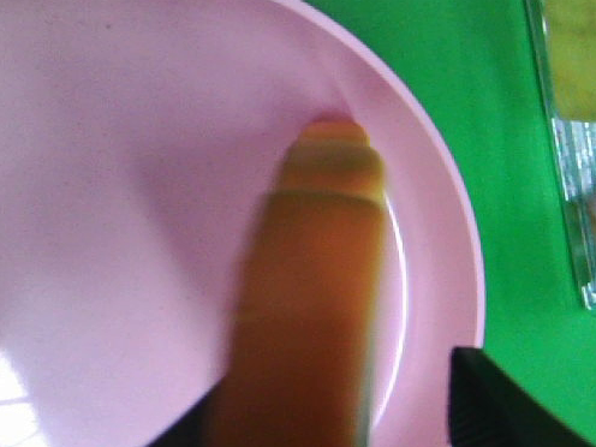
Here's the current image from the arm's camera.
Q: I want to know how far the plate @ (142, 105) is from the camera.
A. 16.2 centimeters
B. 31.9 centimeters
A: A
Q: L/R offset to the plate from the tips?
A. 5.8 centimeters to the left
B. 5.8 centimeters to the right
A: A
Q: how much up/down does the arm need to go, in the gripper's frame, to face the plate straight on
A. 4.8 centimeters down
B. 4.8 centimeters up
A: B
